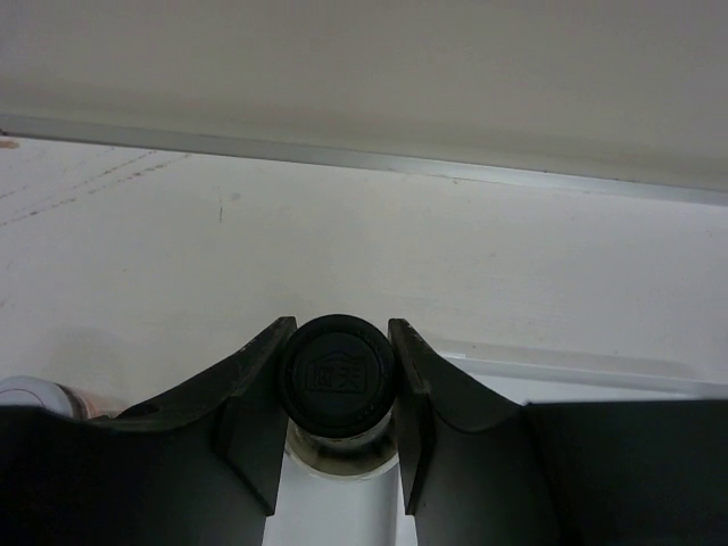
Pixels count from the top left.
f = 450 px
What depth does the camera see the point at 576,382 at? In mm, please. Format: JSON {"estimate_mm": 360}
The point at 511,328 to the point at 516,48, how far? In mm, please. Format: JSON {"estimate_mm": 228}
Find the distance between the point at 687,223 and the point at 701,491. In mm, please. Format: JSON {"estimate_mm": 507}
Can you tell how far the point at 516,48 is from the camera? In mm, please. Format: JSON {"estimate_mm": 349}
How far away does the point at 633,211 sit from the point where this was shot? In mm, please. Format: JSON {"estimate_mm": 433}
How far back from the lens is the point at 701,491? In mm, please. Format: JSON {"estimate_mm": 29}
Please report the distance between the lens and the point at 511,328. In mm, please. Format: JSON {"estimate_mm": 382}
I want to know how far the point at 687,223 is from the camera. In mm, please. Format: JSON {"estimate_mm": 430}
